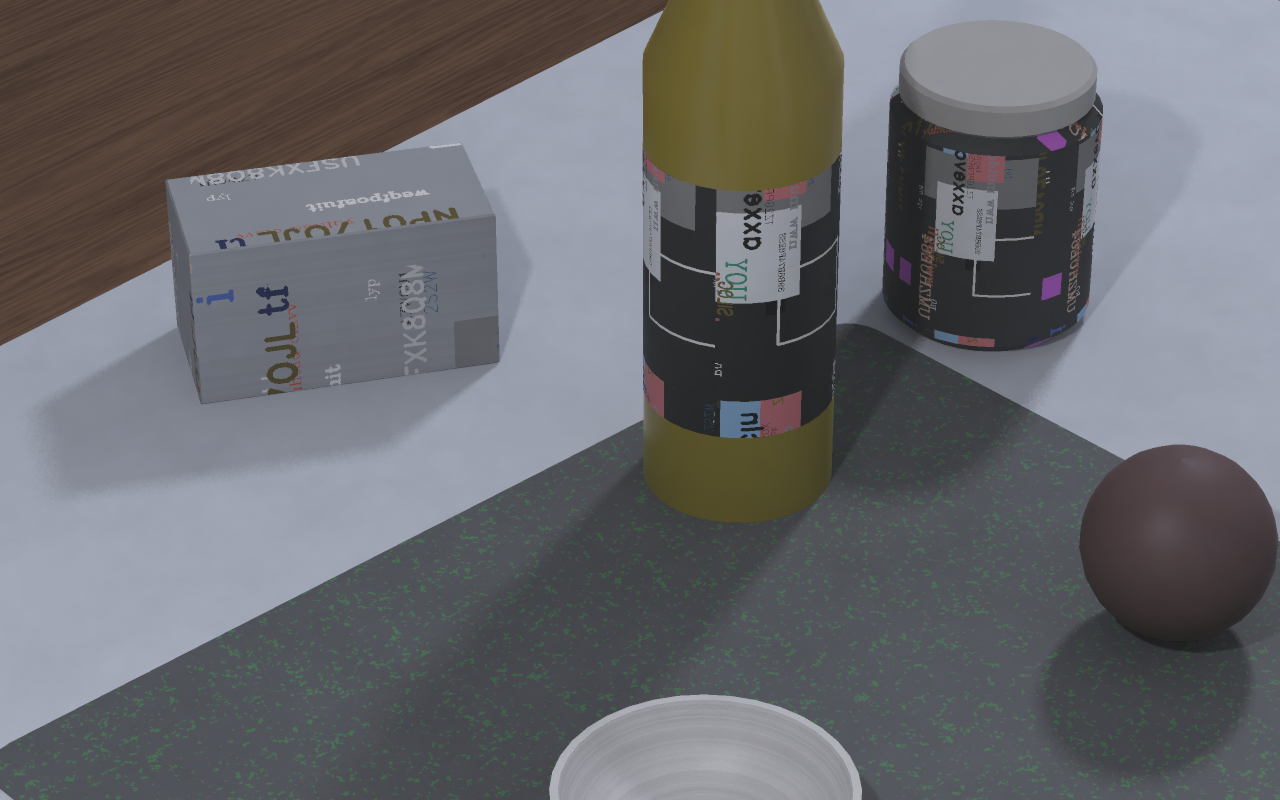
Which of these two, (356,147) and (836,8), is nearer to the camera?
(836,8)

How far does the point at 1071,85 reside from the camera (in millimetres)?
1494

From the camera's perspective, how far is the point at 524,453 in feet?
4.847

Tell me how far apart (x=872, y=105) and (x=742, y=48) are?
40.6 centimetres

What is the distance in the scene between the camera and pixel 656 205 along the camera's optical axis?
1.378 meters

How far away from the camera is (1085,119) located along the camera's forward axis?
4.931ft

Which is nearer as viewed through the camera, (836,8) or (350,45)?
(836,8)

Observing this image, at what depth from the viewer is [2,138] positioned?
10.027ft

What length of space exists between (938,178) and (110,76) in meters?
1.760

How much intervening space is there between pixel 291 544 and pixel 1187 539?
35.1 cm

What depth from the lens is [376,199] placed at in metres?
1.507

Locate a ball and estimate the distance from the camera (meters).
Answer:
(1178, 543), 1.321 meters

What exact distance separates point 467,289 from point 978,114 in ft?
0.734

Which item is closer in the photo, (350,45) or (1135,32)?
(1135,32)

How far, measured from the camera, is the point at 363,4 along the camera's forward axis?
3267 millimetres

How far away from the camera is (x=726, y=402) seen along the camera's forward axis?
55.28 inches

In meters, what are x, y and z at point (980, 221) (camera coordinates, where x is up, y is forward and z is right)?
(0.074, 1.502, 0.141)

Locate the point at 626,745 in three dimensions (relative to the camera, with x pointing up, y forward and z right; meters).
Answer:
(-0.122, 1.283, -0.005)
